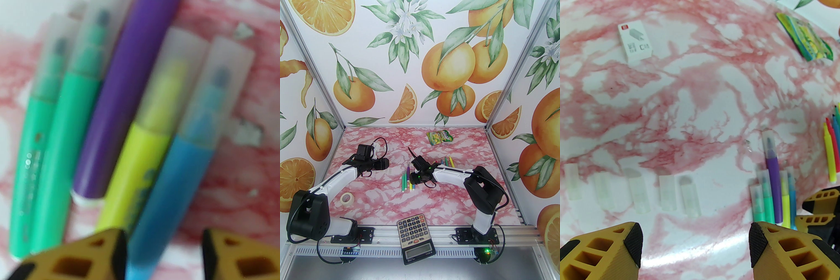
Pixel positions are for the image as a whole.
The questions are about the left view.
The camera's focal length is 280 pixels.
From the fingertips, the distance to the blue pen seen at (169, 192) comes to 19 millimetres.
